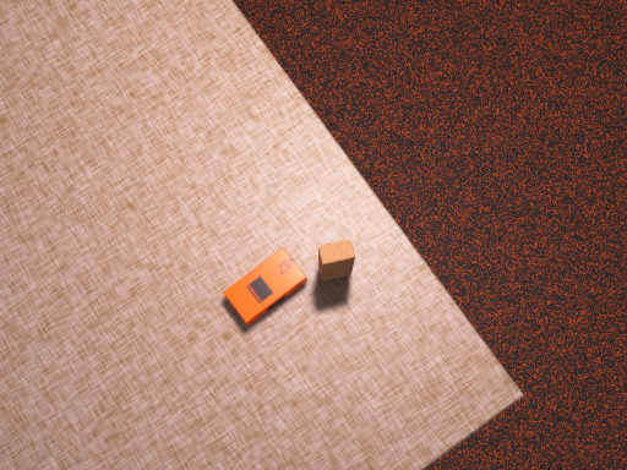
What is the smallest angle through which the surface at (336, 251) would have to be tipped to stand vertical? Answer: 90 degrees
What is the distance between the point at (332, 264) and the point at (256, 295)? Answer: 9.4 cm
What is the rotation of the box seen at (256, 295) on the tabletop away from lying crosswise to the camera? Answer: 38 degrees
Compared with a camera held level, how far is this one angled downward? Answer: 76 degrees
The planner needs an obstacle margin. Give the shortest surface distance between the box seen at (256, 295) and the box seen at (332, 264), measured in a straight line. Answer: 1.5 cm
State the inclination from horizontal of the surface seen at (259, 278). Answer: 0 degrees
